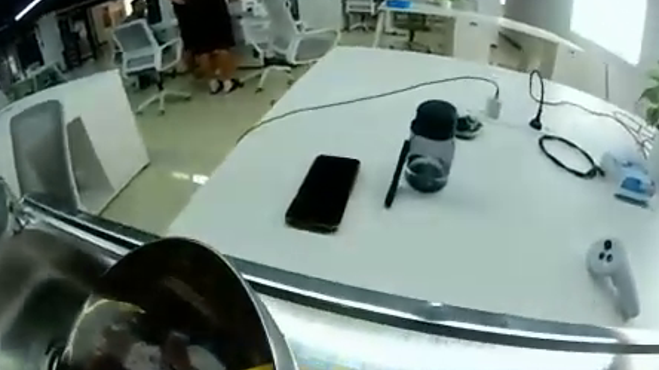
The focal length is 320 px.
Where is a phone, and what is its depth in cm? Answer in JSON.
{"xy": [316, 210], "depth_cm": 43.4}
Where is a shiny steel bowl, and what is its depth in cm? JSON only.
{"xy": [174, 321], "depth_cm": 18.0}
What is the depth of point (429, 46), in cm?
345.0
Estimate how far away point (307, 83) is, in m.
0.812
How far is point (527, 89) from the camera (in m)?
0.785
